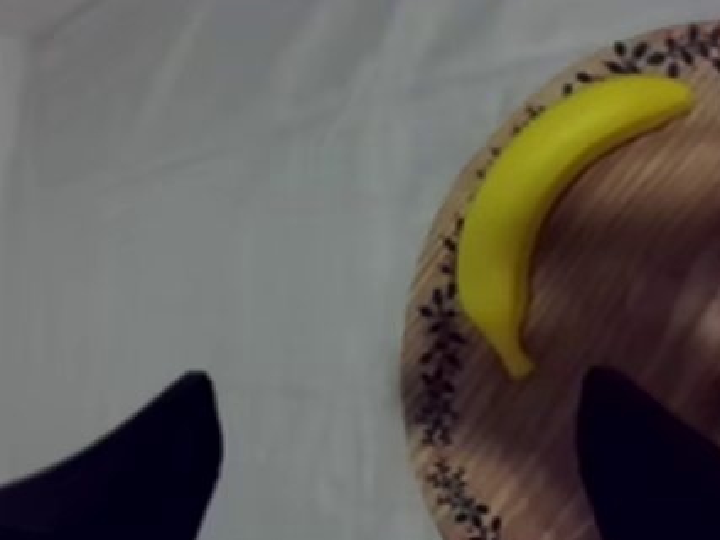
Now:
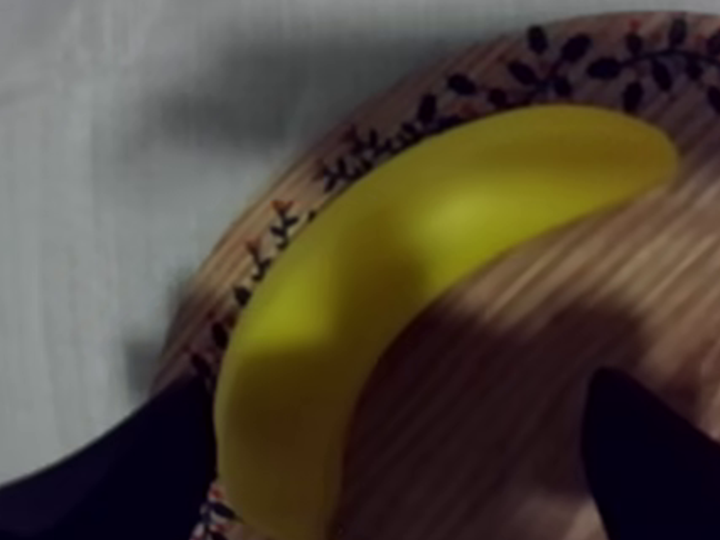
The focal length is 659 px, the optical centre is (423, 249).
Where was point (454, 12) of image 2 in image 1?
[580, 45]
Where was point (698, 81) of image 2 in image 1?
[708, 56]
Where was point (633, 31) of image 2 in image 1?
[669, 36]
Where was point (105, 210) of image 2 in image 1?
[389, 173]
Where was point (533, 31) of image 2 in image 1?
[617, 44]
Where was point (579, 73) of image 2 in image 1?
[643, 63]
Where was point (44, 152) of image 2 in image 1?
[348, 146]
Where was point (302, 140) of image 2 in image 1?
[505, 121]
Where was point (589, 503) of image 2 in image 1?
[677, 311]
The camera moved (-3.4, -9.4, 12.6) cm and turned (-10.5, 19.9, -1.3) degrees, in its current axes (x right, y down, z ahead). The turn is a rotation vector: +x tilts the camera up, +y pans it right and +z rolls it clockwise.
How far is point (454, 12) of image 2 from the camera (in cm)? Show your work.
Match in image 1: (580, 45)
Lens distortion: too large to triangulate
Depth by eye ≈ 17.3 cm
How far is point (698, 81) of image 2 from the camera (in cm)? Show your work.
Match in image 1: (708, 56)
Lens distortion: too large to triangulate
Depth by eye ≈ 15.2 cm
